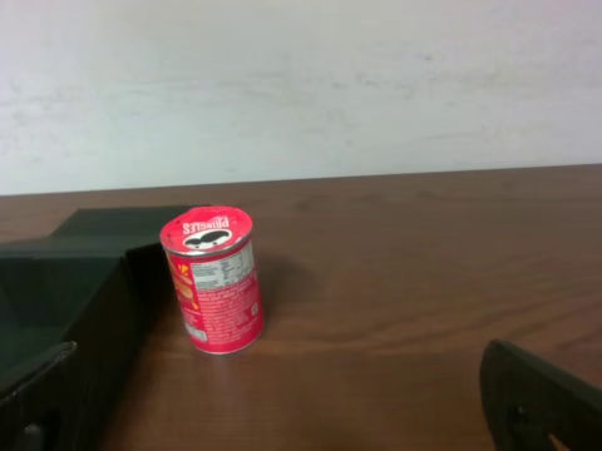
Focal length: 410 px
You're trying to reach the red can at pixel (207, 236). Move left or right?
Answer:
Left
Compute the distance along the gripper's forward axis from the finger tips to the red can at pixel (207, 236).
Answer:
199 millimeters
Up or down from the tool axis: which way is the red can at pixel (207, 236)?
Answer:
Down
